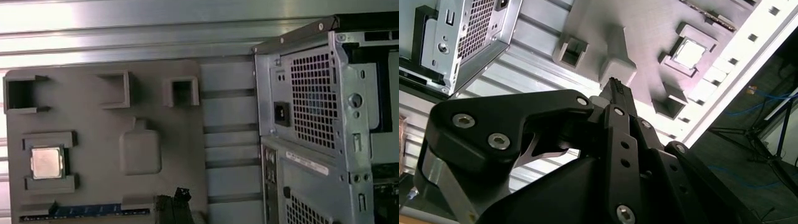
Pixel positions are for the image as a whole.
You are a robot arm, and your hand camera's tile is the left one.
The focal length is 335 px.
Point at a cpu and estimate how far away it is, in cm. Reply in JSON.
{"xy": [46, 163], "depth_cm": 35.8}
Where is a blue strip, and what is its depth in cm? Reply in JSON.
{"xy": [98, 210], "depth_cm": 35.6}
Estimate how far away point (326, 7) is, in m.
0.390
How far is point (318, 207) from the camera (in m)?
0.250
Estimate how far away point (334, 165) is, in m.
0.229
